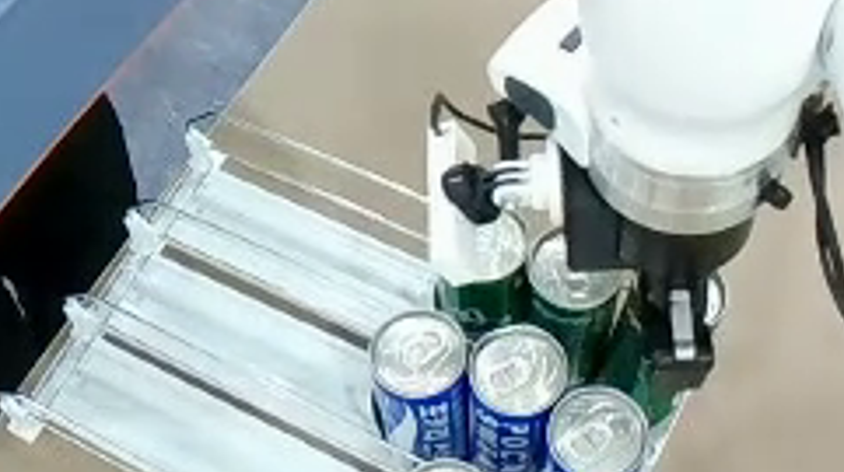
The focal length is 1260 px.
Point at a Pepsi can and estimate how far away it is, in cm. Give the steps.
Pixel: (418, 358)
Edge pixels: (376, 386), (464, 386)
Span in the image = 464 − 376 = 88 px
Real span ≈ 4.5 cm
Distance from the camera = focal length × real span ÷ span in the image = 1260 × 4.5 ÷ 88 = 64.4 cm
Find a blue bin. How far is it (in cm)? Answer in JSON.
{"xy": [12, 47], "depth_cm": 54.9}
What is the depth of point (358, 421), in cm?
78.5
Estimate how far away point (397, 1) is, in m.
0.916
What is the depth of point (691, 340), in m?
0.562
